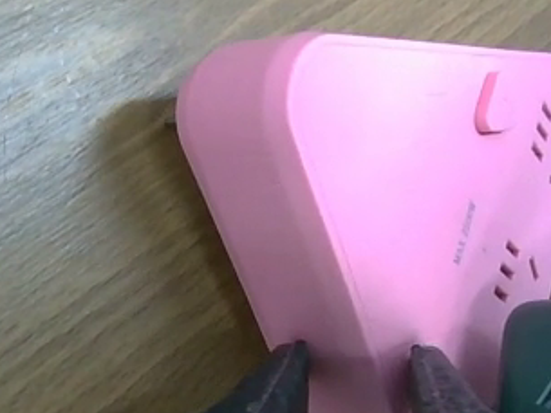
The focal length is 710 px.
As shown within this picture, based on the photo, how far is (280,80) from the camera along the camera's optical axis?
0.413 ft

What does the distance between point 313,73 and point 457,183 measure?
0.162 ft

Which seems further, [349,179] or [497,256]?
[497,256]

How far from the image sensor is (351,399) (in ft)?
0.48

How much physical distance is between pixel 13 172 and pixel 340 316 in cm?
6.8

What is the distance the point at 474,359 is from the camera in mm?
162

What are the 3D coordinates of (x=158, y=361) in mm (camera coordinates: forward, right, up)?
(157, -25, -34)

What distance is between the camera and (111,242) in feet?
0.51

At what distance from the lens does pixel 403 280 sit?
0.14 metres

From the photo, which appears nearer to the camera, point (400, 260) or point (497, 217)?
point (400, 260)

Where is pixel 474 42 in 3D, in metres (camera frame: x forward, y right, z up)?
(0.226, 0.064, 0.053)

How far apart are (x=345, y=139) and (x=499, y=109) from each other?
57 millimetres

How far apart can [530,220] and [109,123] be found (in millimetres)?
108

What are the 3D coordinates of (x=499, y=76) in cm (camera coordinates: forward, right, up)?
(17.0, 5.5, 3.2)

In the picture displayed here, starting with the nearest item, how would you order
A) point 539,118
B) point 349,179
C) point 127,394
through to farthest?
point 349,179 → point 127,394 → point 539,118

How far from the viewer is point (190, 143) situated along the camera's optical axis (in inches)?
5.52

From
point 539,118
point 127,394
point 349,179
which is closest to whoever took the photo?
point 349,179

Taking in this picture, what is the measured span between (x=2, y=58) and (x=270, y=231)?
0.06 m

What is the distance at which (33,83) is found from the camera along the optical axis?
0.490 feet

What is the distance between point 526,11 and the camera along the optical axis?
0.24 m

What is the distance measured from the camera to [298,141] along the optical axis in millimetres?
124
